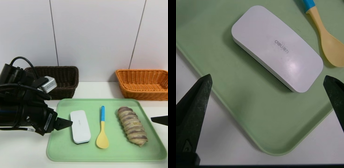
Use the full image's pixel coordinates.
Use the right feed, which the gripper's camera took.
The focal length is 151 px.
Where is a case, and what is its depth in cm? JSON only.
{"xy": [277, 46], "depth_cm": 19.0}
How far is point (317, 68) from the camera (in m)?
0.20
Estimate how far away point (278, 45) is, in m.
0.19
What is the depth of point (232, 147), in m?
0.20
